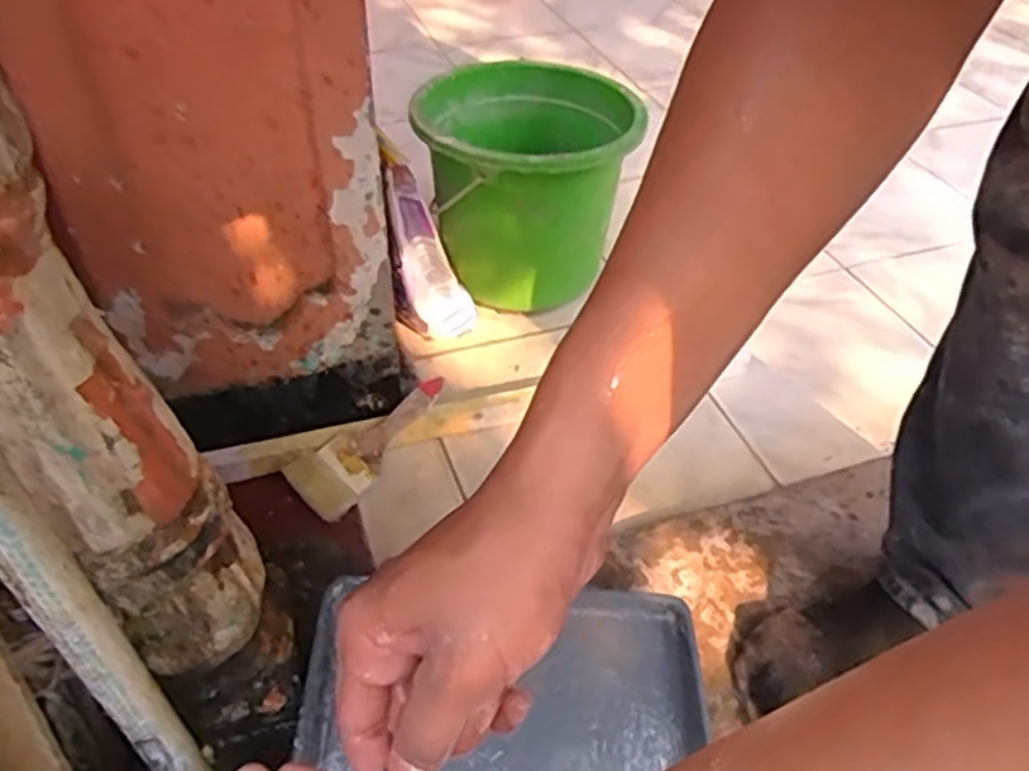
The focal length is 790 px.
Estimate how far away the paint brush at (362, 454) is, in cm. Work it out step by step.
Opposite edges: (294, 490), (443, 379)
Actual size parallel to the image plane ≈ 18.1 cm
Size in pixels = sqrt((443 - 294)^2 + (490 - 379)^2) = 186 px
Distance from the camera = focal length * actual size / size in pixels = 790 * 18.1 / 186 = 76.9 cm
